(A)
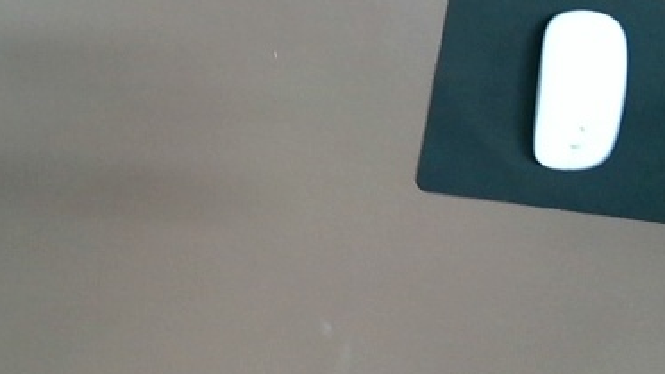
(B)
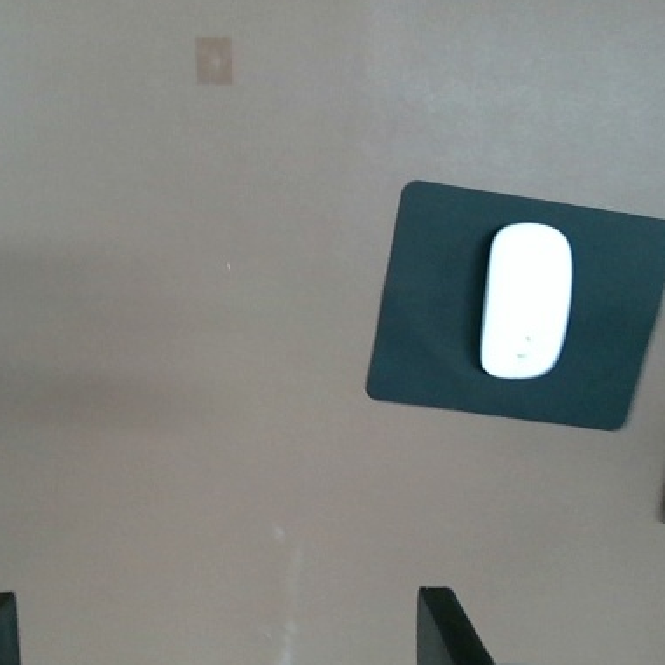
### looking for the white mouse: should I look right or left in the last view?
right

